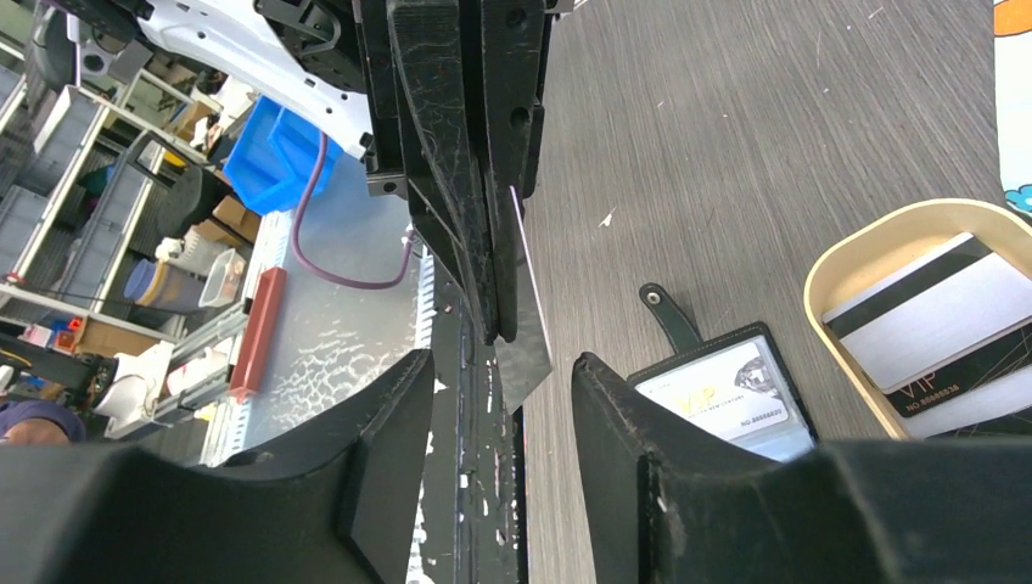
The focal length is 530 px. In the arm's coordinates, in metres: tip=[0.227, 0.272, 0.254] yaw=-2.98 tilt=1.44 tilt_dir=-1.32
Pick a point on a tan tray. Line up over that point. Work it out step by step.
Tan tray: at (912, 230)
Going straight down, the gripper lands at: (731, 492)
Gap right in the image ≈ 0.134 m
Gap up in the image ≈ 0.118 m
Image right, in the arm's axes = (cos(yaw), sin(yaw)) = (cos(-2.98), sin(-2.98)) = (-0.987, -0.161)
Image up, in the arm's axes = (-sin(yaw), cos(yaw)) = (0.161, -0.987)
Move = gap right × image right + gap up × image up = 0.134 × (-0.987, -0.161) + 0.118 × (0.161, -0.987) = (-0.113, -0.138) m
Goal = tip + move = (0.227, 0.272) + (-0.113, -0.138) = (0.114, 0.134) m
Length of the move = √((-0.113)² + (-0.138)²) = 0.178 m
Lined up before moving (within 0.02 m)? 0.178 ≥ 0.02, so no
